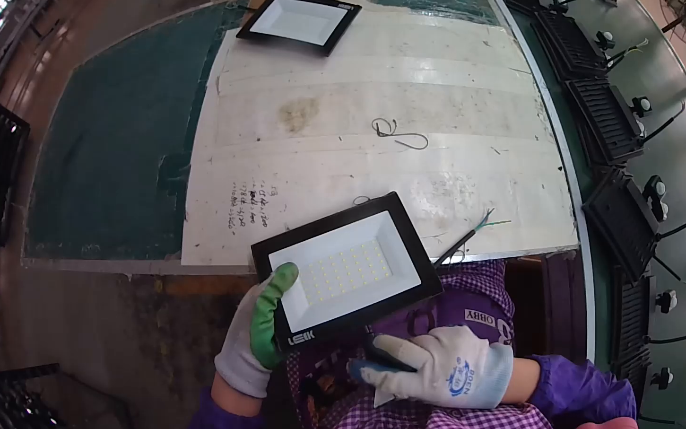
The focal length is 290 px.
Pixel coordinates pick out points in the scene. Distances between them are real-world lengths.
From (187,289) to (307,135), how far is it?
3.309 ft

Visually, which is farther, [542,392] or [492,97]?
[492,97]

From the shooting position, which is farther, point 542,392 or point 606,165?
point 606,165

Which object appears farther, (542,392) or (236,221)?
(236,221)

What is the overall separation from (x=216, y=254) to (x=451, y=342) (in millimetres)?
291

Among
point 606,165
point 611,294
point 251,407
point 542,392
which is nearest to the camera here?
point 542,392

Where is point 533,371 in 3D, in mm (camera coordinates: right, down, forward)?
(196, 166, 226)

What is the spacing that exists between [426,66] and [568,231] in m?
0.341

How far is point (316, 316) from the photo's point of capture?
29.6cm

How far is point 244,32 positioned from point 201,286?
3.205 ft

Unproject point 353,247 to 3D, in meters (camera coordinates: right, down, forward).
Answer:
(0.012, 0.037, 0.333)

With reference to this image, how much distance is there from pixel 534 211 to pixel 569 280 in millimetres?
161

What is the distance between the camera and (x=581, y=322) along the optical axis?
0.329 meters

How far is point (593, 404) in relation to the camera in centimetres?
18.1

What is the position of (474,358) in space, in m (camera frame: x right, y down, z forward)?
(0.116, 0.130, 0.221)

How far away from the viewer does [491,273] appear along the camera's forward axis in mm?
462

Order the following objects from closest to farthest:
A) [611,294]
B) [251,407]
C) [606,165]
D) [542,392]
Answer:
1. [542,392]
2. [251,407]
3. [611,294]
4. [606,165]

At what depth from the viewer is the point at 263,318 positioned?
0.269 m

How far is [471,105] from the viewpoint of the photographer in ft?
1.285

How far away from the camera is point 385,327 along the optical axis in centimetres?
43.0

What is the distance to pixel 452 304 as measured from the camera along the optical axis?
42.8cm

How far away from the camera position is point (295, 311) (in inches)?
11.88

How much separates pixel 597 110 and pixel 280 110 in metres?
0.559
